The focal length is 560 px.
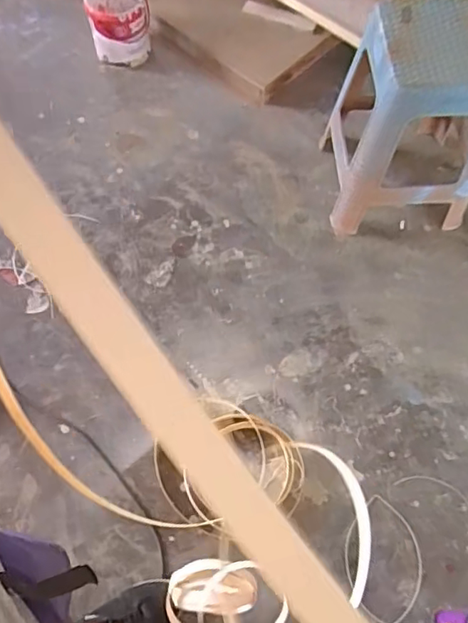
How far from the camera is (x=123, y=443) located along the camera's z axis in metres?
1.312

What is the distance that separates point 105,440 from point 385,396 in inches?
27.28

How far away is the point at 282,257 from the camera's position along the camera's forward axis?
1554 mm

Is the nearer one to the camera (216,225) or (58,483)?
(58,483)

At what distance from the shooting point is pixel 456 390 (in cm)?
140.2

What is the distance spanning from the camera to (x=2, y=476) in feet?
4.134

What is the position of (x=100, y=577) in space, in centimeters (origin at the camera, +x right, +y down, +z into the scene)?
(-28.8, 57.4, 117.2)

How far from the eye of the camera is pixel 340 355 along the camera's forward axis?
144.5 cm

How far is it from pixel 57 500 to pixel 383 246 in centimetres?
108.4

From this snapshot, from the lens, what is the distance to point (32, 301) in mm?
1461

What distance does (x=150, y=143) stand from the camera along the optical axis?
1744mm

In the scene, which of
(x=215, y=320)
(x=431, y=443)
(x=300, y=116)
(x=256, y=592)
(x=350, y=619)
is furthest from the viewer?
(x=300, y=116)

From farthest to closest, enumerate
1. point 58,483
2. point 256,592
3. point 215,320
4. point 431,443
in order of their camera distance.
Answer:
point 215,320, point 431,443, point 58,483, point 256,592

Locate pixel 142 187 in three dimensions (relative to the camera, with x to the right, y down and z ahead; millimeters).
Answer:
(-267, -354, 1639)

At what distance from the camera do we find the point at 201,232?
5.201ft

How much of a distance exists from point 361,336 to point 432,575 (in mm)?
581

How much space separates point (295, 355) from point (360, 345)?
0.174 metres

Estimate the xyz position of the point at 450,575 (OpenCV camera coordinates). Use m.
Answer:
(0.467, 0.574, 1.201)

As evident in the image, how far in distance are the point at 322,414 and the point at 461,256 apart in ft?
2.076

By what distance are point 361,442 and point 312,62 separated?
132.3cm

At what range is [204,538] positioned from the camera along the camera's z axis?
4.025ft

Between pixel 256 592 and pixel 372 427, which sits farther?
pixel 372 427

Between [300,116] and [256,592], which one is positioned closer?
[256,592]
